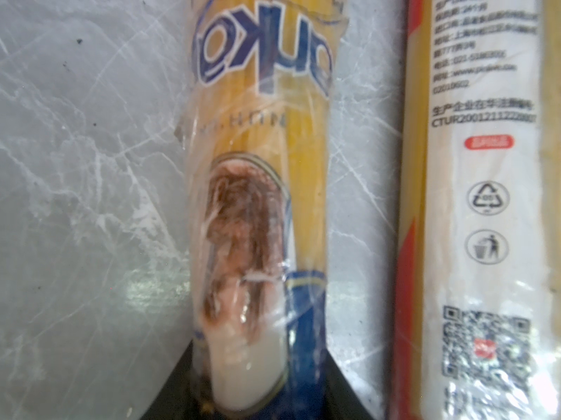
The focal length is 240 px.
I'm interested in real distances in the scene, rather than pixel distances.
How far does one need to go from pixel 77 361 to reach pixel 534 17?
0.210 metres

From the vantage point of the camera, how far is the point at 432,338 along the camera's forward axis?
0.093 meters

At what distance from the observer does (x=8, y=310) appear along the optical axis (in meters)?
0.086

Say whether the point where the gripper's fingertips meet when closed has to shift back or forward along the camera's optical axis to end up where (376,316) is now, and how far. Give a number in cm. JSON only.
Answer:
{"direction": "forward", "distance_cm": 1.8}

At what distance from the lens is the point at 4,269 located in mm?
86

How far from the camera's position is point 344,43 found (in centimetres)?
11.3

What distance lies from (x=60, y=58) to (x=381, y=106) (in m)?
0.145

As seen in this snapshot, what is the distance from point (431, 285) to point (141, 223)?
116mm

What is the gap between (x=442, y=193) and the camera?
9.3 cm

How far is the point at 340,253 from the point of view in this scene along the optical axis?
0.361ft

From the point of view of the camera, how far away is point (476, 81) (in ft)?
0.295

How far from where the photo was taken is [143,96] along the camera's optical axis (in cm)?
9.7

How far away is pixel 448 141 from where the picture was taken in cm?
9.2

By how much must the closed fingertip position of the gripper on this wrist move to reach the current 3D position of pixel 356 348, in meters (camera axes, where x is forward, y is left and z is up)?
(0.016, -0.044, -0.008)

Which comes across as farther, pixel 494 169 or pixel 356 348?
pixel 356 348

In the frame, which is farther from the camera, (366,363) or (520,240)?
(366,363)

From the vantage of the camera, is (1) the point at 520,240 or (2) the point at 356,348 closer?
(1) the point at 520,240

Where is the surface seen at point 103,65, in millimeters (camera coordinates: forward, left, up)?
(94, 77, 59)

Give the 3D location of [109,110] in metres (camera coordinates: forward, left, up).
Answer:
(0.094, 0.075, 0.041)

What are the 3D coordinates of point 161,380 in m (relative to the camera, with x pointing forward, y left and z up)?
(0.096, 0.051, -0.067)

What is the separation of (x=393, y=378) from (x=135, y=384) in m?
0.109

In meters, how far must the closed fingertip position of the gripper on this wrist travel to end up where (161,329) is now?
0.040

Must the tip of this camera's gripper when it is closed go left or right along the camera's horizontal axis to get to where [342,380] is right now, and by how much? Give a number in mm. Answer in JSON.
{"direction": "right", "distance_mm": 28}

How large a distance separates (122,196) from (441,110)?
5.14 inches

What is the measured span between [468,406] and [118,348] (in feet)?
0.429
